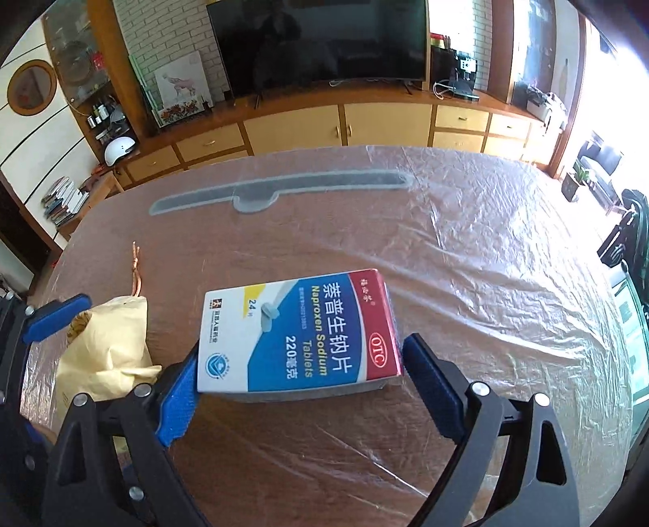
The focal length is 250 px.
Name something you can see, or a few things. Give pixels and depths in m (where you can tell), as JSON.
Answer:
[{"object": "medicine box", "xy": [304, 337], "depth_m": 0.088}, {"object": "large dark TV", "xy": [321, 41]}, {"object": "wooden cabinet", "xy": [292, 130], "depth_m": 1.251}, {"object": "round brown table", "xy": [487, 264], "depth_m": 0.139}, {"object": "bag", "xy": [106, 353]}]

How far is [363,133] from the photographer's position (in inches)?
50.47

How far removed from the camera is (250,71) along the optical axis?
3.502ft

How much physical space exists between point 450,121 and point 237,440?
5.727 feet

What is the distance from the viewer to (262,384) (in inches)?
3.15

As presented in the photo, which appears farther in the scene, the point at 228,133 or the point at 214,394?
the point at 228,133

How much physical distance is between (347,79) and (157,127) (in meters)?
1.323

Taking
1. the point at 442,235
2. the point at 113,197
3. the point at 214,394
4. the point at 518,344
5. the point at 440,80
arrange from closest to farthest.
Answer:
the point at 214,394 → the point at 518,344 → the point at 442,235 → the point at 113,197 → the point at 440,80

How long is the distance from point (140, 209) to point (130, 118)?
1.794 metres

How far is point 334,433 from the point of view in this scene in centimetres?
10.2

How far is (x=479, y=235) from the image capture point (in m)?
0.153

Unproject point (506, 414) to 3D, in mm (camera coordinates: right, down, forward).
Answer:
(64, 46, 54)

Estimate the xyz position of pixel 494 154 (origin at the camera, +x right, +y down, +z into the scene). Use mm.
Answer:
(1351, -898, 1329)

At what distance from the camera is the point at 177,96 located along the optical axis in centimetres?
126.2

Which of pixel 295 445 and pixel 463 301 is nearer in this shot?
pixel 295 445

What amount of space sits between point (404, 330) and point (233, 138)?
149.0 cm

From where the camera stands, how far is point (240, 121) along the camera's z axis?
1169 mm

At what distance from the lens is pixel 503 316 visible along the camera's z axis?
0.387 ft
